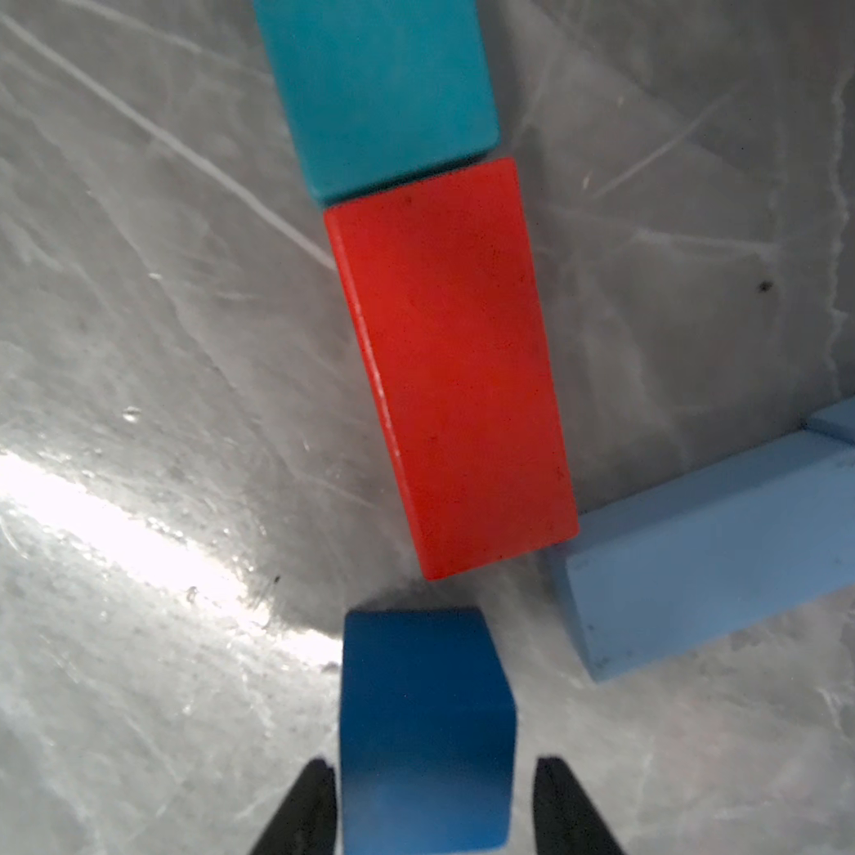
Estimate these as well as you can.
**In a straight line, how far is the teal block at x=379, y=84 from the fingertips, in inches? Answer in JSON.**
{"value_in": 4.1}

